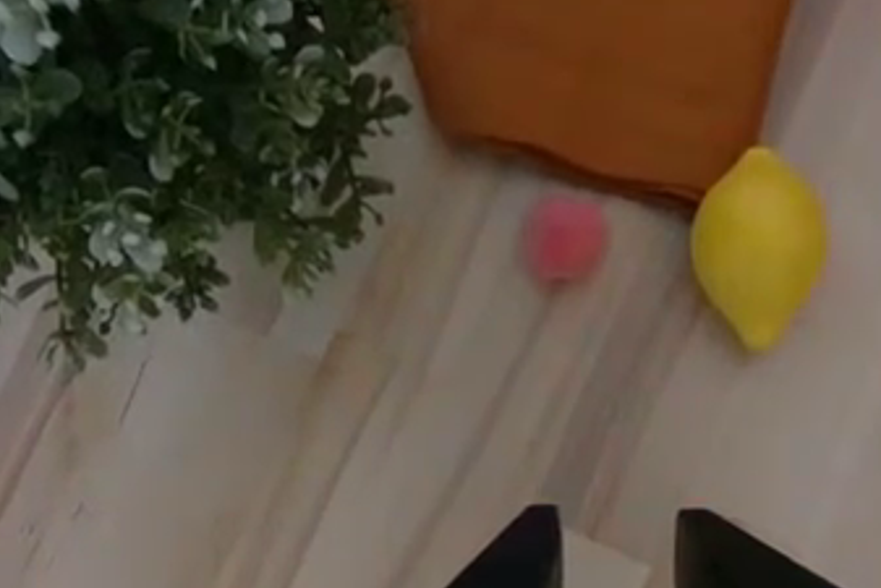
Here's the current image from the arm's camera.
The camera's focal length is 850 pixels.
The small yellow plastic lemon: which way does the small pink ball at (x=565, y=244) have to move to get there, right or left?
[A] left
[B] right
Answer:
[B] right
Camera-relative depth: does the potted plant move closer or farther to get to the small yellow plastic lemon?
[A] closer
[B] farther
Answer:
[B] farther
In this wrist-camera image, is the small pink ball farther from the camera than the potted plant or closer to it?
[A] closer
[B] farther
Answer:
[B] farther
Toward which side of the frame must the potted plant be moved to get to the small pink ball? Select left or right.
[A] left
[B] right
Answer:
[B] right
